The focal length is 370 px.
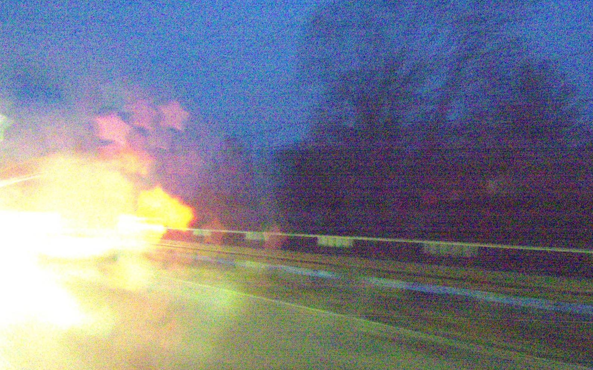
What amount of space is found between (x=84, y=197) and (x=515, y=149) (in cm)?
3083

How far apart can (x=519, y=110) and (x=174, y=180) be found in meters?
31.8

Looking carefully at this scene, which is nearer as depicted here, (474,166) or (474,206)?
(474,166)

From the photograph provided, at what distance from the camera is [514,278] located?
20007 mm

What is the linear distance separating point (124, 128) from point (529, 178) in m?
24.2

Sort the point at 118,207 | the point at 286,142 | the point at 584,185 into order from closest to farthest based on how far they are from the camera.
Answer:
the point at 118,207 < the point at 584,185 < the point at 286,142

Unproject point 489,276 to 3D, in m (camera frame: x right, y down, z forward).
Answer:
(10.63, 4.92, 20.68)

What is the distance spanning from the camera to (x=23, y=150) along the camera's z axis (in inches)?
255

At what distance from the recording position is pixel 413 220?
28.3 meters

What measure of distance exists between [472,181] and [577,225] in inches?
273

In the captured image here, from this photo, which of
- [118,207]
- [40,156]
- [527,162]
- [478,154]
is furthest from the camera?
[527,162]

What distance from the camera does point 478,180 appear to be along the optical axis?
25.3 m

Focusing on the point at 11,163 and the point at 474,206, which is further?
the point at 474,206

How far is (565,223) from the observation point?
21.0 m

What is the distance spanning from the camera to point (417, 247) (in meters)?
27.3

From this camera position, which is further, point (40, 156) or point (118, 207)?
point (40, 156)

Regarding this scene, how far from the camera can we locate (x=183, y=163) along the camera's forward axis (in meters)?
6.57

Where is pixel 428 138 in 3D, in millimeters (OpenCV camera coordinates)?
(10985, -3693, 31509)

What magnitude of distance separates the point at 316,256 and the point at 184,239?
2341 centimetres

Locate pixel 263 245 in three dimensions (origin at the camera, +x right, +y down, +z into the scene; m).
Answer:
(-0.76, 1.34, 8.38)

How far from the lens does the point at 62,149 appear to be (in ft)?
18.6

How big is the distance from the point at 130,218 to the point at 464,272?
2067 cm

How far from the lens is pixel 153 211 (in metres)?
6.05
